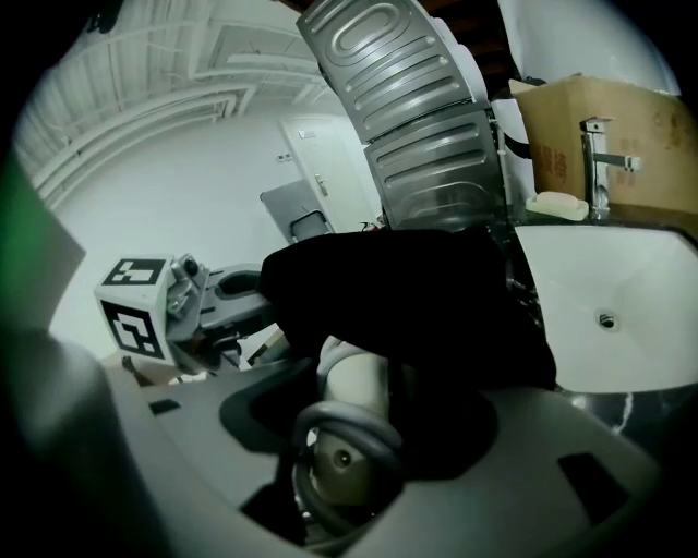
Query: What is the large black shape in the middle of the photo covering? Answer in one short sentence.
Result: It covers the area in front of the gripper, so what lies behind it can't be seen.
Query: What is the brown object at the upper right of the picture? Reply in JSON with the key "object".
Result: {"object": "cardboard box"}
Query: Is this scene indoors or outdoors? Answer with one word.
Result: Indoors
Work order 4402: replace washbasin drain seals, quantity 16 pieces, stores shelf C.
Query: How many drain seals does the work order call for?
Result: 16 pieces
Query: What depth does the camera see the spot at pixel (380, 219) at? (Unit: cm)
Result: 318.8 centimeters.
